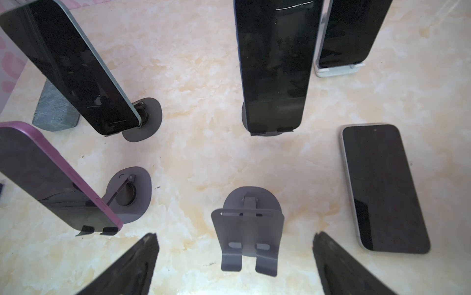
- Does the purple phone sit on the left-hand side of the gripper in this picture? Answer yes or no.
- yes
- Is the gripper lined up with the empty stand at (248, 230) to within 0.023 m? Answer yes or no.
- no
